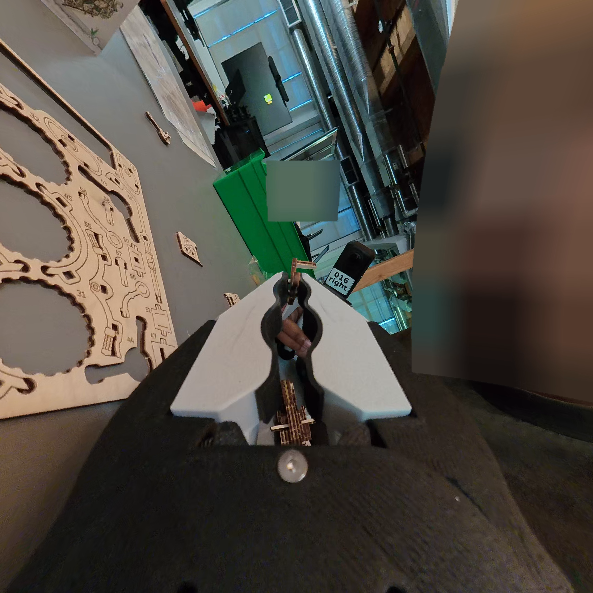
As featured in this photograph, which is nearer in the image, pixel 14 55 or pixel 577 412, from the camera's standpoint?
pixel 14 55

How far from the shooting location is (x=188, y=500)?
4.5 cm

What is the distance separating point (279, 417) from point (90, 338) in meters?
0.195

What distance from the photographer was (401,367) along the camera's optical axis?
0.250 ft

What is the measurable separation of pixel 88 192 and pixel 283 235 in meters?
0.376

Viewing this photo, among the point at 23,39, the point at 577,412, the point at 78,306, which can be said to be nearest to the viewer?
the point at 78,306

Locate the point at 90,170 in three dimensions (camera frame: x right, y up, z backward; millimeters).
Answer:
(-112, 68, -135)

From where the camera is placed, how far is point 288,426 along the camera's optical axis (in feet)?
0.759

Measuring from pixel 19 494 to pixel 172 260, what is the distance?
148 mm

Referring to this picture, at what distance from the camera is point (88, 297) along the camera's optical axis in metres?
0.101

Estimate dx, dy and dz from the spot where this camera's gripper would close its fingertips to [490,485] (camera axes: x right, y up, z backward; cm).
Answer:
(4.0, -5.3, 10.2)

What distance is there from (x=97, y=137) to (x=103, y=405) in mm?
164

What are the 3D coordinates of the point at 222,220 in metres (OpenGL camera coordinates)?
(-0.115, 0.118, -0.384)

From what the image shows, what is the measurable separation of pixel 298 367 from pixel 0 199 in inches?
16.44

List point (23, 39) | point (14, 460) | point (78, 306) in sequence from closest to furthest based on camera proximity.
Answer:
point (14, 460) → point (78, 306) → point (23, 39)

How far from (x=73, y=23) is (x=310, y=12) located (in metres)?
6.388

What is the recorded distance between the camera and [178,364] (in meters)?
0.077

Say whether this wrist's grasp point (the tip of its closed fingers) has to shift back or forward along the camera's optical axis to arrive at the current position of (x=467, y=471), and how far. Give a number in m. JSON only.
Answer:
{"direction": "back", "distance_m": 0.099}

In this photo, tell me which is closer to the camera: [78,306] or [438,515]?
[438,515]

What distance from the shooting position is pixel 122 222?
143 mm

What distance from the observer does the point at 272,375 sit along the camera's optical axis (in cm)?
7.4

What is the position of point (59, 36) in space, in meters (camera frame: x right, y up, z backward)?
(-0.158, 0.173, -0.166)

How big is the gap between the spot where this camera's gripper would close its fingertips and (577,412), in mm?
279

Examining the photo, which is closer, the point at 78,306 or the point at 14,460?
the point at 14,460

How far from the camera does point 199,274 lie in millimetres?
223

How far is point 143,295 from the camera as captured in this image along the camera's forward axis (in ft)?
0.441

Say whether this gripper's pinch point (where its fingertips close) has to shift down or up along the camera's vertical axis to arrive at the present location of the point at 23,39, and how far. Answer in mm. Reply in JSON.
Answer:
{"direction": "up", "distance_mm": 121}
